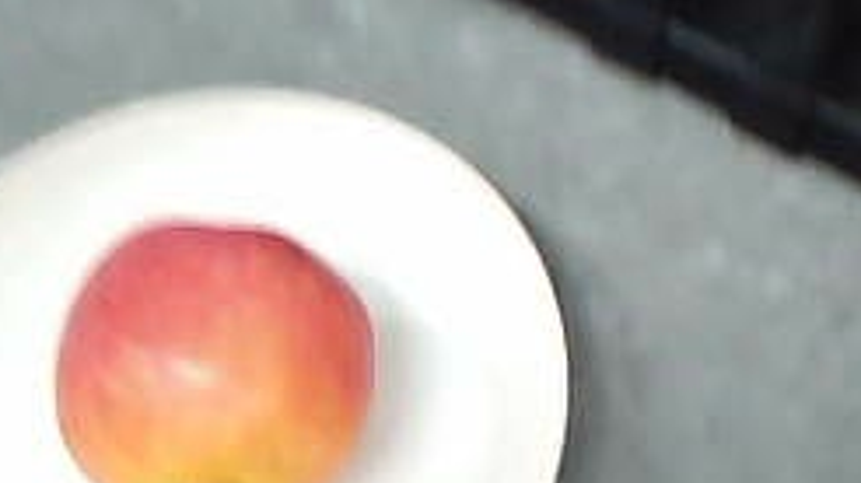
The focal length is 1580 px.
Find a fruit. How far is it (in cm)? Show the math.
Pixel: (211, 376)
Edge pixels: (88, 277), (338, 475)
Apparent span = √((338 - 88)² + (475 - 277)²) = 319 px
Physical span ≈ 7.8 cm
Distance = focal length · physical span / apparent span = 1580 · 7.8 / 319 = 38.6 cm
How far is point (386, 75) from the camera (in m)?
0.493
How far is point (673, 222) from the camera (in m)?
0.455
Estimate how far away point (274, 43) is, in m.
0.504
